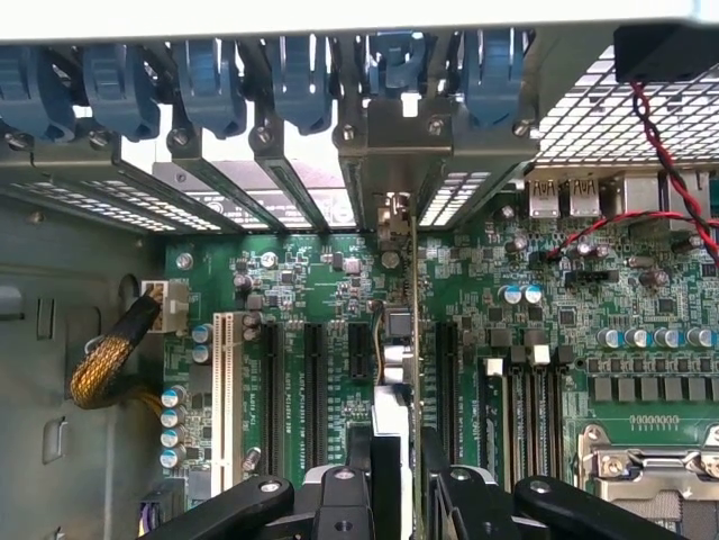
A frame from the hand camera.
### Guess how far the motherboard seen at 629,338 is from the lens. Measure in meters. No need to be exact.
0.20 m

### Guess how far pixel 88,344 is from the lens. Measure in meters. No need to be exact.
0.17 m

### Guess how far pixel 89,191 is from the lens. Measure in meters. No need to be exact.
0.13 m

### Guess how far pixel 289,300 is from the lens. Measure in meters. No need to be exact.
0.21 m

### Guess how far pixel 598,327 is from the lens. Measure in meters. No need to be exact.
0.21 m

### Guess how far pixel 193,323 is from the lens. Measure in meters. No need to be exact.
0.21 m

